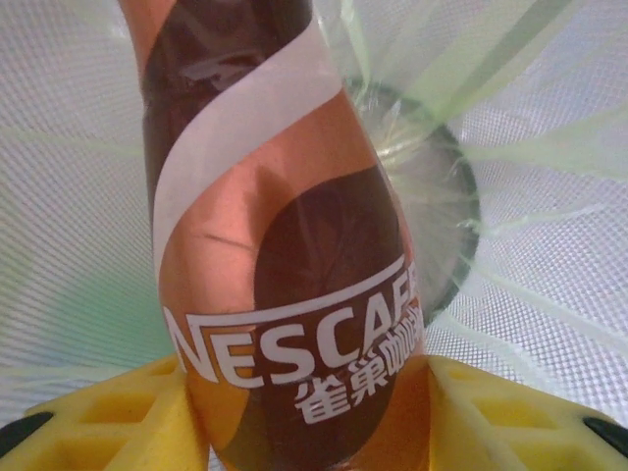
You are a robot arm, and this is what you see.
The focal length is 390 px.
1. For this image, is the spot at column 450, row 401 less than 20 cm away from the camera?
Yes
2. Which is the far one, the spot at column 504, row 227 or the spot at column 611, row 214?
The spot at column 504, row 227
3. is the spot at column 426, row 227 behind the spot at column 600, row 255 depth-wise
Yes
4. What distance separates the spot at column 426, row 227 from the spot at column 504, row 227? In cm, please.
6.9 cm
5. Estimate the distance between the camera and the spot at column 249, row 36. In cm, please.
6.4 cm
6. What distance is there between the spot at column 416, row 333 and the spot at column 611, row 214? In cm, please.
13.2 cm
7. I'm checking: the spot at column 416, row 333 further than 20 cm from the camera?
No
